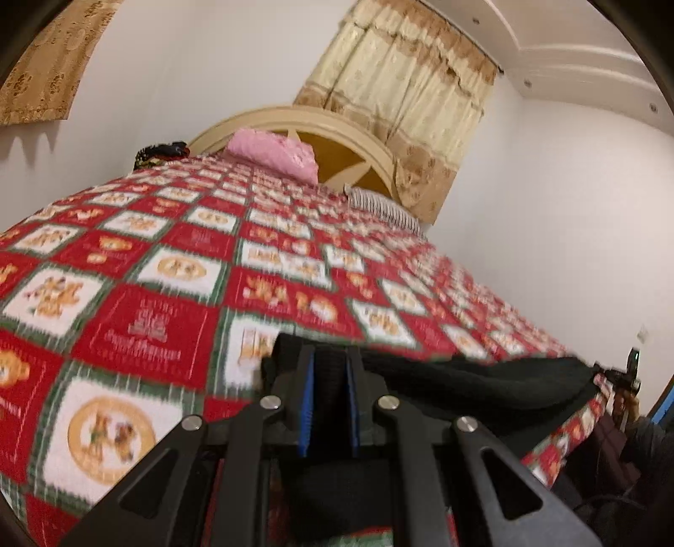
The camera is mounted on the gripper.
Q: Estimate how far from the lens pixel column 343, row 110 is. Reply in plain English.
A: It's roughly 1.53 meters from the lens.
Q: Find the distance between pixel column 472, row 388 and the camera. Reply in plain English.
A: Maybe 0.13 meters.
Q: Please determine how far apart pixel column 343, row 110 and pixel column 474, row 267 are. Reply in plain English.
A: About 1.77 meters.
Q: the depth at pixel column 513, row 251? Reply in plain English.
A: About 1.74 meters from the camera.
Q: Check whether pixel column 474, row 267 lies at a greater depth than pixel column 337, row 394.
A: yep
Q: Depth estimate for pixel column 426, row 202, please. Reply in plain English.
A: That's 1.98 meters.
